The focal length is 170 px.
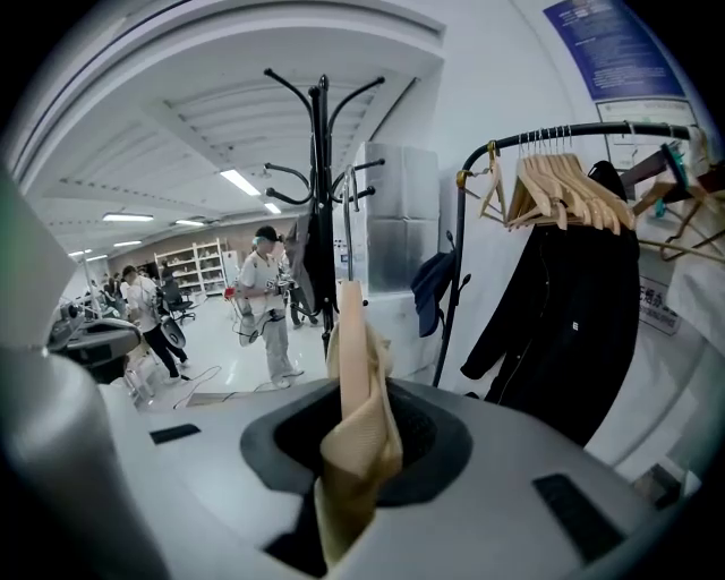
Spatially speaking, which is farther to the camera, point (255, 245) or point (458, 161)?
point (255, 245)

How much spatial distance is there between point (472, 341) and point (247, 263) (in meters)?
1.753

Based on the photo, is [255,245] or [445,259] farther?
[255,245]

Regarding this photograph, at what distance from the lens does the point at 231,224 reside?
439.0cm

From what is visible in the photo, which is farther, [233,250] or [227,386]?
[233,250]

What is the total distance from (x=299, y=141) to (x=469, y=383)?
290.8 cm

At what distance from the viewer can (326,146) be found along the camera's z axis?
13.58 inches

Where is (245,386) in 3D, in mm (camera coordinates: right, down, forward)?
(-1415, 1161, 1662)

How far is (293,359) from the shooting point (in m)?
2.237

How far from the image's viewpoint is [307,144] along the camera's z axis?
5.922 ft

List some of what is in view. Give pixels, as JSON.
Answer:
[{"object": "wooden hanger", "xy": [350, 340]}]

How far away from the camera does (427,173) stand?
25.87 inches

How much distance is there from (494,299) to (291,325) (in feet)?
10.760

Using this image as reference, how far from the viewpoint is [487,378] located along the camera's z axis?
24.33 inches

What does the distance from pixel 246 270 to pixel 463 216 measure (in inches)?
63.77

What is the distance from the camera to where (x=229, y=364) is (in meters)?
2.009

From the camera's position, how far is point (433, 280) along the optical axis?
51.8 centimetres

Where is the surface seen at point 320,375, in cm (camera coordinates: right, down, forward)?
(-52.8, 105.1, 195.7)
